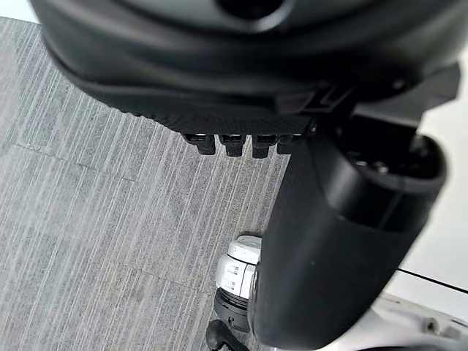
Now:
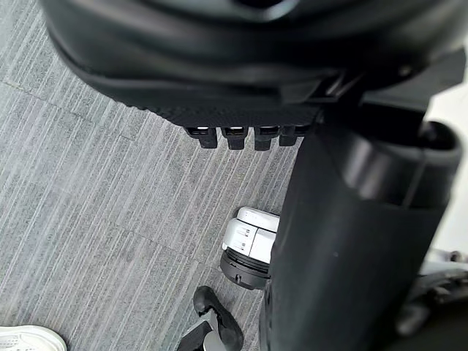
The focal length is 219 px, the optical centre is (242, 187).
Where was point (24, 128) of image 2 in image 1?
[36, 183]
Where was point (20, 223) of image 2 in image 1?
[36, 273]
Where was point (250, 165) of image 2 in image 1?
[248, 189]
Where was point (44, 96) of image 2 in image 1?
[51, 153]
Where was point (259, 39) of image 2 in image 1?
moved
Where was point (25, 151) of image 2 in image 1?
[38, 204]
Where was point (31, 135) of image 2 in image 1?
[43, 189]
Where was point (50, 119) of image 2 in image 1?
[59, 172]
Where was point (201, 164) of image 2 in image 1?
[200, 195]
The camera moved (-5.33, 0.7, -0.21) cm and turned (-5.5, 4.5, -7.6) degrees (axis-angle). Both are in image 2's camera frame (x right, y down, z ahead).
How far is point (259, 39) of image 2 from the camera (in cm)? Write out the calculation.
Same point in image 1: it moved, so can't triangulate
Depth ~ 6.6 cm
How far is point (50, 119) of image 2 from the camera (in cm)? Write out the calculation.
Same point in image 1: (59, 172)
Lens distortion: small
Without the rotation = (59, 172) rotated by (5.5, -4.5, 7.6) degrees = (30, 121)
Shift in x = 30 - 50 = -20 px
Pixels from centre = 30 - 242 = -212 px
Depth = (focal length * move right - pixels from centre * move ahead) / shift = (219 * (-5.33) - (-212) * (-0.21)) / (-20) = (-1167.27 - 44.52) / (-20) = -1211.79 / (-20) = 60.6 cm
